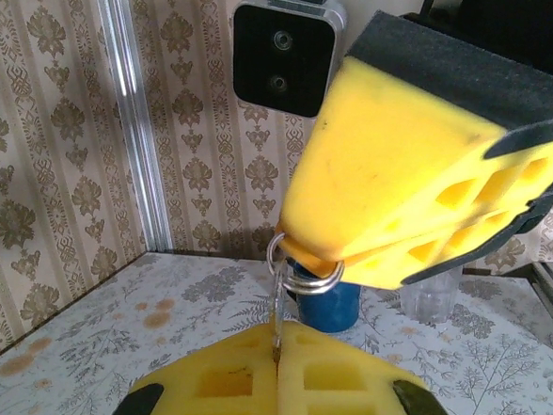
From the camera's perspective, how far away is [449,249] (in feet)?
0.304

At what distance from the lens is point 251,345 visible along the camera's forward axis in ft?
0.259

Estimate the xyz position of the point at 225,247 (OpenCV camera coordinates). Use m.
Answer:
(-0.111, 0.088, 0.796)

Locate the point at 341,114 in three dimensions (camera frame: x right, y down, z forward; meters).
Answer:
(0.013, -0.018, 0.071)

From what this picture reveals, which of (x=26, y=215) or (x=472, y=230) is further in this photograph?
(x=26, y=215)

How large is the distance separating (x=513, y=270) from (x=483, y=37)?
0.640 metres

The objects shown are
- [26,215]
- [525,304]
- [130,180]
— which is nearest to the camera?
[525,304]

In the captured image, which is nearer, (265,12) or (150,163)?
(265,12)

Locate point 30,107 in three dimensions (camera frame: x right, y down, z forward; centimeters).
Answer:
(-37.7, -15.3, 55.0)

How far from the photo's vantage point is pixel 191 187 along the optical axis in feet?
2.533

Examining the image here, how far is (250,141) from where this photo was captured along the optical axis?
2.292ft

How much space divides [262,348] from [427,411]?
0.034 m

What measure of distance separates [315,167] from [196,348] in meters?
0.463

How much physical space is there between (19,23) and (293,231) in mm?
659

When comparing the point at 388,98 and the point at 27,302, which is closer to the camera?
the point at 388,98

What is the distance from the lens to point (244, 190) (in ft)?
2.414

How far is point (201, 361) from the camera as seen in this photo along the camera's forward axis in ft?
0.235

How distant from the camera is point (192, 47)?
67.3 centimetres

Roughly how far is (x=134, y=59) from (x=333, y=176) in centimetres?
75.7

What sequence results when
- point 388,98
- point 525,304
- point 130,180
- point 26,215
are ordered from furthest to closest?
1. point 130,180
2. point 26,215
3. point 525,304
4. point 388,98

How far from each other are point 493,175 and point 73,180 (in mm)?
678

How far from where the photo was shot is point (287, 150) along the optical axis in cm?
68.2

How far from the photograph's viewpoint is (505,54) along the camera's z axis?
0.082 m
